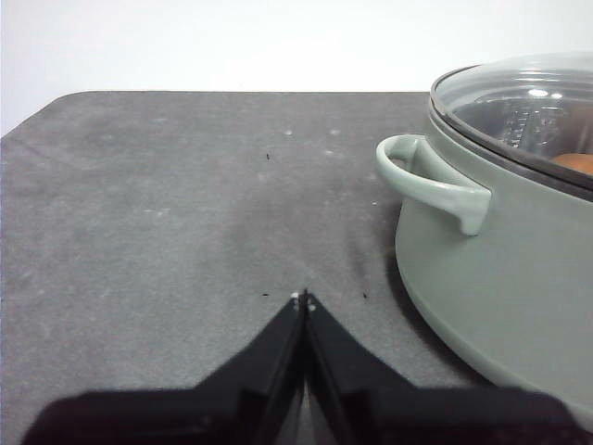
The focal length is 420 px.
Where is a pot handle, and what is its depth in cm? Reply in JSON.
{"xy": [464, 198], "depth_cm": 19.3}
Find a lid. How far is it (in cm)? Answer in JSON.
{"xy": [525, 107], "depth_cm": 31.8}
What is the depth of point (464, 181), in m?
0.202
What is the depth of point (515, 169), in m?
0.180
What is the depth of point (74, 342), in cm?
26.4
